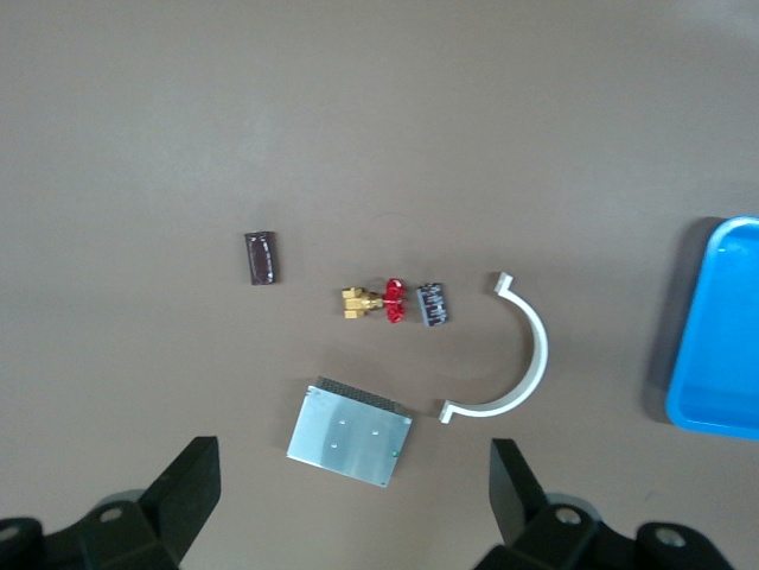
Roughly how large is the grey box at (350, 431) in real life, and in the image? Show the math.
Actual span ≈ 12.9 cm
Opposite edges: (300, 415), (401, 448)
Apparent span = √((401 - 300)² + (448 - 415)²) = 106 px
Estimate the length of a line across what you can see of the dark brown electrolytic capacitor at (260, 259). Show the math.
Actual span ≈ 6.1 cm
Opposite edges: (259, 231), (262, 284)
Apparent span = √((262 - 259)² + (284 - 231)²) = 53 px
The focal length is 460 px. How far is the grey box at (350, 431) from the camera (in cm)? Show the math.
Depth = focal length × actual span / apparent span = 460 × 12.9 / 106 = 56.0 cm
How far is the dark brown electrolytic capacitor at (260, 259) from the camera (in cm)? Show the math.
Depth = focal length × actual span / apparent span = 460 × 6.1 / 53 = 52.9 cm
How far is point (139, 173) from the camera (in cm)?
54.3
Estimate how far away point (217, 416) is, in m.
0.593
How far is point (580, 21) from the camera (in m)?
0.513
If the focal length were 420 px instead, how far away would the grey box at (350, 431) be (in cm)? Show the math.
Depth = focal length × actual span / apparent span = 420 × 12.9 / 106 = 51.1 cm
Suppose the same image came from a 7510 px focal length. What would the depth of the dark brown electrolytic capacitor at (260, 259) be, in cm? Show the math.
Depth = focal length × actual span / apparent span = 7510 × 6.1 / 53 = 864.4 cm
